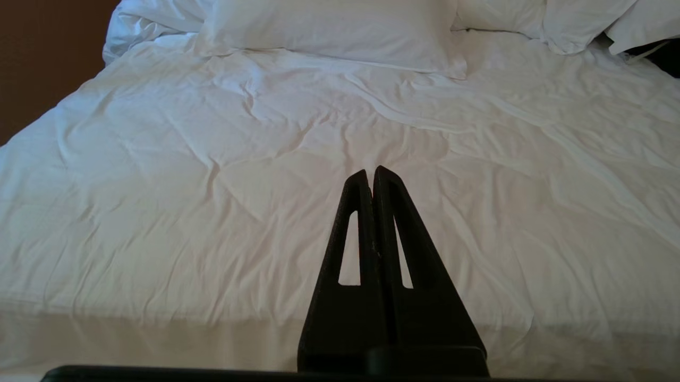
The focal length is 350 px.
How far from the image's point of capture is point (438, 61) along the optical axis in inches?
36.16

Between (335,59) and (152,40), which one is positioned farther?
(152,40)

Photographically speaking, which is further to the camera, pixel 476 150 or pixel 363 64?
pixel 363 64

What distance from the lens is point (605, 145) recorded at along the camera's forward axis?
65.3cm

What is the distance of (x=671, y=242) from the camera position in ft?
1.586

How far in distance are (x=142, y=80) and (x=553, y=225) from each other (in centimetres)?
102.5

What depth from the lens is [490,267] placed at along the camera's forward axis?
47.3 cm

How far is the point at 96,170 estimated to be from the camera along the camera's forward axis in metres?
0.647

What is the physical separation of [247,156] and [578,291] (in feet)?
1.904

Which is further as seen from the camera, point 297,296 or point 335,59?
point 335,59

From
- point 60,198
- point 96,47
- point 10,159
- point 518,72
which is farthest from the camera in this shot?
point 96,47

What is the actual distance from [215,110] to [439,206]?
564 millimetres

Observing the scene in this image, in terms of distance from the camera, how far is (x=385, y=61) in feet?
3.075

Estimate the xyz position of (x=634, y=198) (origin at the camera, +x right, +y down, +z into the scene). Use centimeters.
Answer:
(47.5, 0.7, 54.7)

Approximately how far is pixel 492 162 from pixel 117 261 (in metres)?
0.645

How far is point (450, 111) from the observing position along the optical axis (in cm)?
76.7

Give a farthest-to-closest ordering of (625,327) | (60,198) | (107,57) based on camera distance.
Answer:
(107,57), (60,198), (625,327)

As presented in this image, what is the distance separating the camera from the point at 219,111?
0.798 m

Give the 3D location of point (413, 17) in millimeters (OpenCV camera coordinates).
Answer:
(197, -486, 931)

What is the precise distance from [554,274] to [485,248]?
0.092m

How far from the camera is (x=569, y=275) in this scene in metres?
0.457

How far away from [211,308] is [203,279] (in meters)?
0.043

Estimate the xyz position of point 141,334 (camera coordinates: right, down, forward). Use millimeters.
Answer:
(-292, 205, 491)
